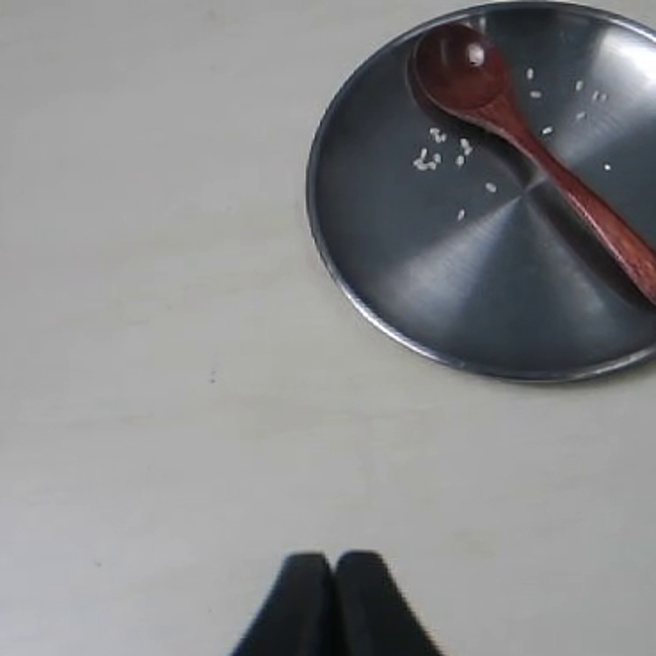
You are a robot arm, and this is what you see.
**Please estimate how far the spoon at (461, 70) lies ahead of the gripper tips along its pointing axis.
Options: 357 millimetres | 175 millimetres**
357 millimetres

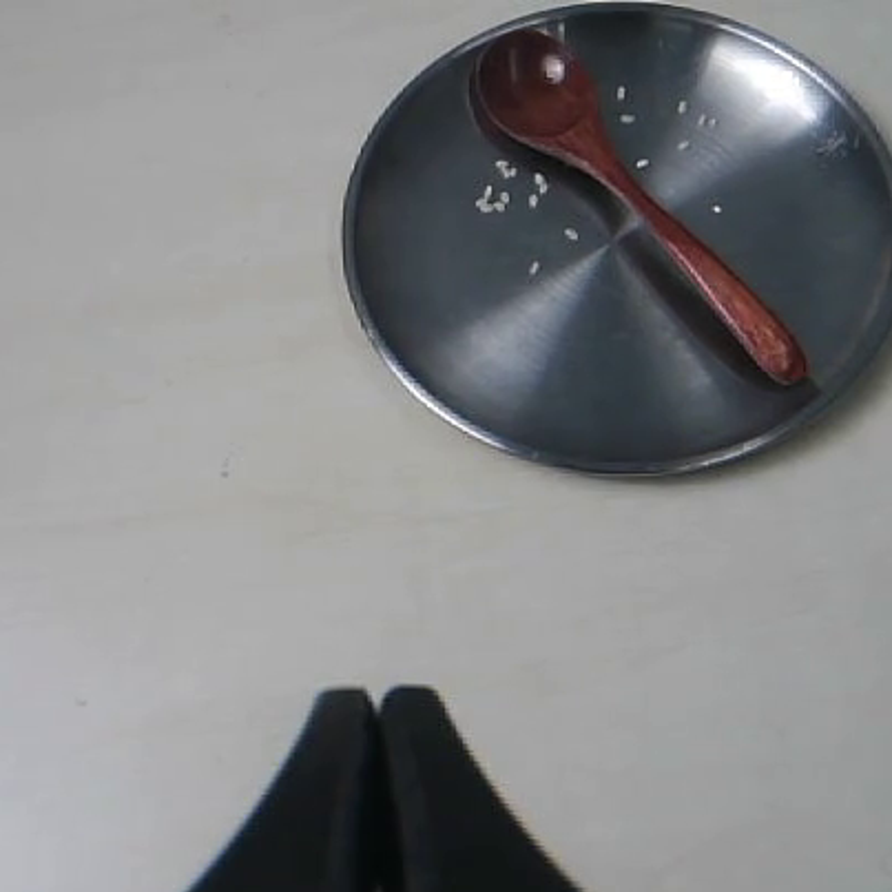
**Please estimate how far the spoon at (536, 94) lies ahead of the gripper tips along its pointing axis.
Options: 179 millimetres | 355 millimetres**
355 millimetres

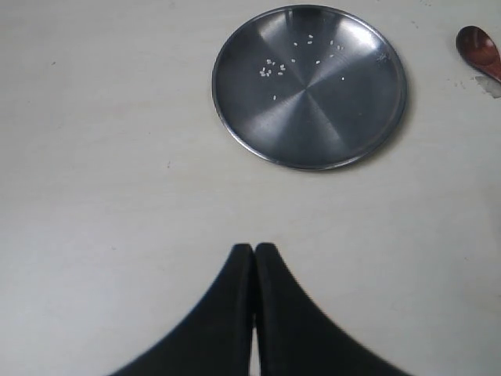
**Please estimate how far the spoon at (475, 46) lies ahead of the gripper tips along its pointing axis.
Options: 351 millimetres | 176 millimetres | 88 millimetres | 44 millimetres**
351 millimetres

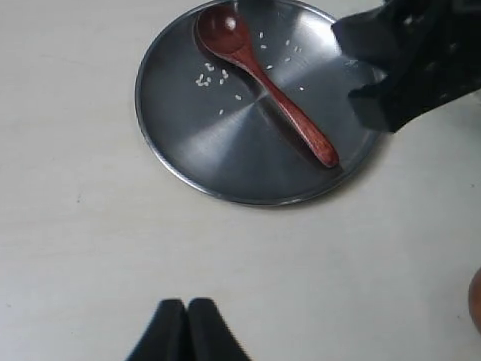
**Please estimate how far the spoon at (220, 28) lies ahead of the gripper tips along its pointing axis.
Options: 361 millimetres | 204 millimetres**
361 millimetres

